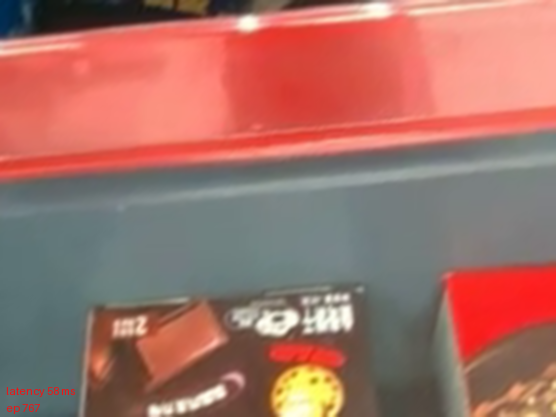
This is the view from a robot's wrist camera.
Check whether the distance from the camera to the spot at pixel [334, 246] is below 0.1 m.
No.
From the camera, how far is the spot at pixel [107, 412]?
0.286 m.
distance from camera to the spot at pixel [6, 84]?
0.265 m.
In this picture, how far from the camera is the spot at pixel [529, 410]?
0.270 m.
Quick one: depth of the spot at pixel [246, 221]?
0.276 m.
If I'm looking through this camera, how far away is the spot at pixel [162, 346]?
0.297 m.
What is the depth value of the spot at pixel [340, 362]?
0.288 m.
